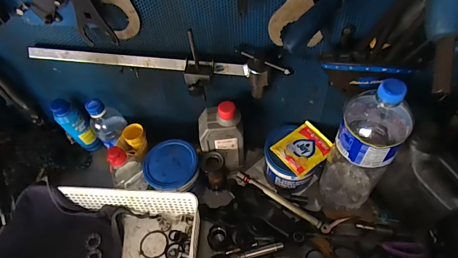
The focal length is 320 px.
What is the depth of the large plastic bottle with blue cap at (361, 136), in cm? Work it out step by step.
Opposite edges: (392, 78), (347, 209)
Real size ≈ 22.2 cm
Apparent size = √((392 - 347)² + (209 - 78)²) = 139 px
Depth = focal length × real size / apparent size = 320 × 22.2 / 139 = 51.1 cm
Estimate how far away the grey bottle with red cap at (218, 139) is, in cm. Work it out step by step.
Opposite edges: (225, 100), (231, 171)
Real size ≈ 13.5 cm
Apparent size = √((231 - 225)² + (171 - 100)²) = 71 px
Depth = focal length × real size / apparent size = 320 × 13.5 / 71 = 60.8 cm
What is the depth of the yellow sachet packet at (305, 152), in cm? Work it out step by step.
Opposite edges: (285, 165), (319, 131)
Real size ≈ 8.9 cm
Apparent size = √((319 - 285)² + (165 - 131)²) = 48 px
Depth = focal length × real size / apparent size = 320 × 8.9 / 48 = 59.3 cm
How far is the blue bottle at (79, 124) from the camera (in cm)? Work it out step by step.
Opposite edges: (54, 99), (95, 150)
Real size ≈ 13.8 cm
Apparent size = √((95 - 54)² + (150 - 99)²) = 65 px
Depth = focal length × real size / apparent size = 320 × 13.8 / 65 = 67.9 cm
